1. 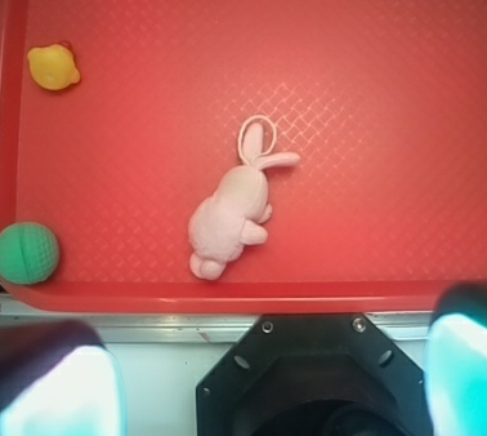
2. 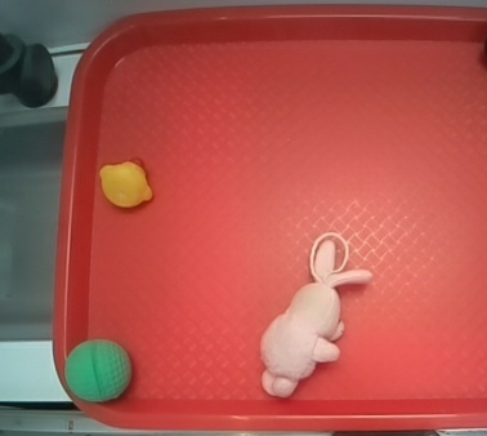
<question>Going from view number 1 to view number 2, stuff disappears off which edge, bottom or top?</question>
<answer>bottom</answer>
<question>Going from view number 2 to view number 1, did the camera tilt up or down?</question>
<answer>down</answer>
